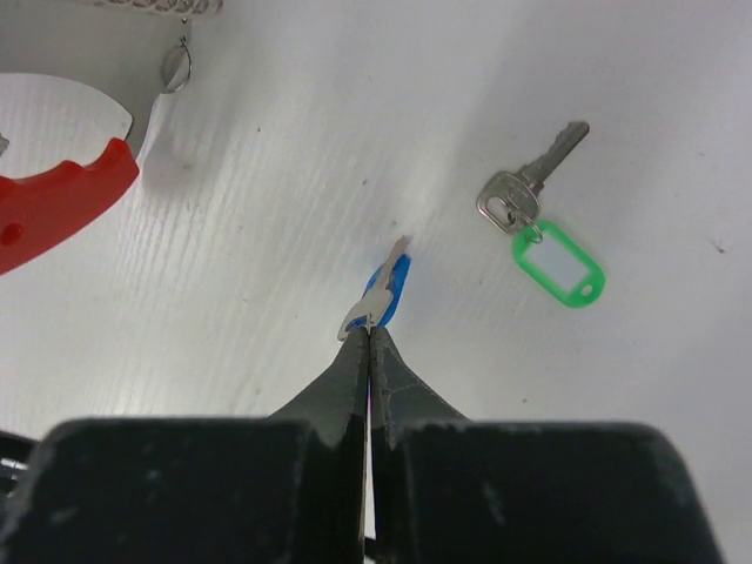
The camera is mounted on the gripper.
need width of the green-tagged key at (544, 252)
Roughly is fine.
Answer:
2 cm
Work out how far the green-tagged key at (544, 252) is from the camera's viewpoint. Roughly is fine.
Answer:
19 cm
